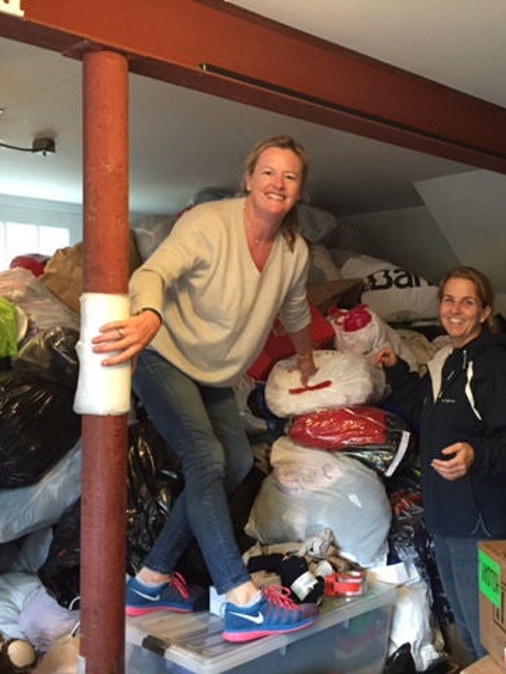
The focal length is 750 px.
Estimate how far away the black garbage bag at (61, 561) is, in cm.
237.5
